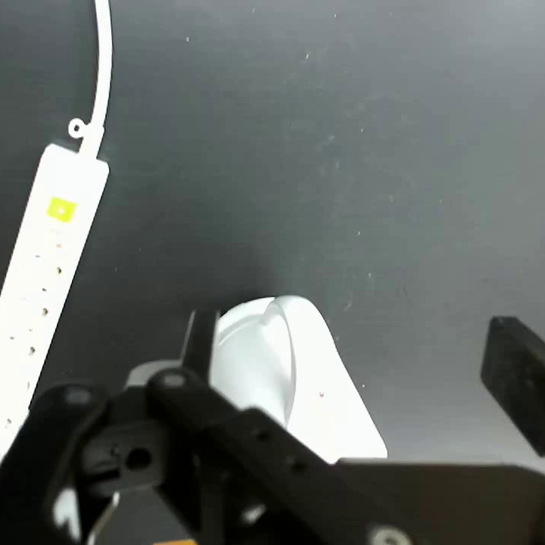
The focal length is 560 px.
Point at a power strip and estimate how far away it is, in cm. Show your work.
Position in the image: (29, 309)
Edges: (18, 232), (81, 252)
Apparent span = sqrt((81 - 18)**2 + (252 - 232)**2) = 66 px
Physical span ~ 5.3 cm
Depth = focal length * physical span / apparent span = 560 * 5.3 / 66 = 45.0 cm
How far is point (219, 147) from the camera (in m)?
0.475
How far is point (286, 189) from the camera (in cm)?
50.4
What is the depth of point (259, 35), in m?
0.442
